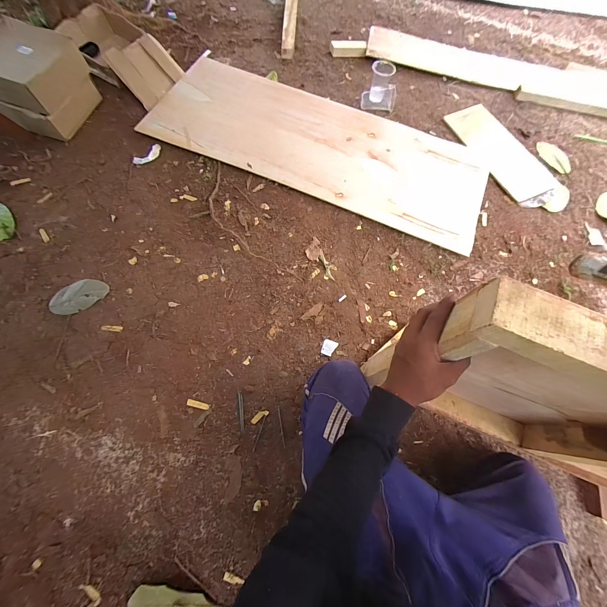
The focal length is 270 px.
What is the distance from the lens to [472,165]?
40.63 inches

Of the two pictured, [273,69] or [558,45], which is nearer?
[273,69]

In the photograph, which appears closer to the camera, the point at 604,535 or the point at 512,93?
the point at 604,535

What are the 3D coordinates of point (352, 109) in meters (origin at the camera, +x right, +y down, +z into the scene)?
(0.199, -0.789, 1.096)

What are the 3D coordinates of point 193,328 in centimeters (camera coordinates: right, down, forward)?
(-31.7, 7.3, 77.9)

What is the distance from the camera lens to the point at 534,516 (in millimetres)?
513

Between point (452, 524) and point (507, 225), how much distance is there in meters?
0.951

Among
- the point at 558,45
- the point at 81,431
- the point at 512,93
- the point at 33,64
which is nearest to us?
the point at 81,431

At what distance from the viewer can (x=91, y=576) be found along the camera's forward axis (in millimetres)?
626

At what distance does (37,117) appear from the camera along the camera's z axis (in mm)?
916

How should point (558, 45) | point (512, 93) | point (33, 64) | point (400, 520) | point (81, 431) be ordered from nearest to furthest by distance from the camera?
point (400, 520) < point (81, 431) < point (33, 64) < point (512, 93) < point (558, 45)

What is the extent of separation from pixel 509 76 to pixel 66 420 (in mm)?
2146

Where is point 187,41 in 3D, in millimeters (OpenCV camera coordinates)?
(-527, -1191, 1225)

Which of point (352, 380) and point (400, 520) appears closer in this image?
point (400, 520)

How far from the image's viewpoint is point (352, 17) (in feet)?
4.509

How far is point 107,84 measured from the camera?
1.086 m

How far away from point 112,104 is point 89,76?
0.350 ft

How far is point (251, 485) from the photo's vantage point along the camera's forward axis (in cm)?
66.6

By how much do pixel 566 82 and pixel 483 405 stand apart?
5.292 feet

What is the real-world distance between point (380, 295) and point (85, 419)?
0.885 meters

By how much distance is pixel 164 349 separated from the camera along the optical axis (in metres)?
0.753

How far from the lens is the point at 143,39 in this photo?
1.101m

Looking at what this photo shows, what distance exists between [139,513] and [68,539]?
0.179m
